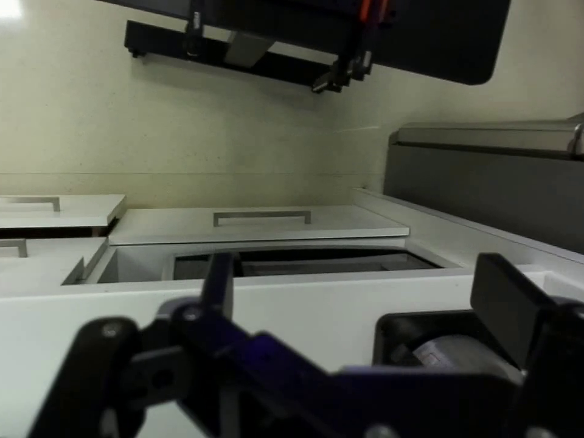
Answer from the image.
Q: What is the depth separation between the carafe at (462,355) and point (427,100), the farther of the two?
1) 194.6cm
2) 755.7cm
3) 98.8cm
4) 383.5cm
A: 3) 98.8cm
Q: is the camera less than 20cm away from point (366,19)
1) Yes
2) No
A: 2) No
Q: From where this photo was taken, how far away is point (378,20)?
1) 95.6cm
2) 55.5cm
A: 2) 55.5cm
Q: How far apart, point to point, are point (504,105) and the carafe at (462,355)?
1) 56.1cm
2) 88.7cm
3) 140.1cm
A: 3) 140.1cm
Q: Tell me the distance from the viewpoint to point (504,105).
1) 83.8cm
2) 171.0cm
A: 2) 171.0cm
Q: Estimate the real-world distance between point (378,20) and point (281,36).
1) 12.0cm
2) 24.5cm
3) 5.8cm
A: 1) 12.0cm
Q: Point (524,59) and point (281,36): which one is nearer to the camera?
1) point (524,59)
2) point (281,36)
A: 2) point (281,36)
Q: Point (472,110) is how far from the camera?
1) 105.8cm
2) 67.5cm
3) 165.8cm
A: 3) 165.8cm
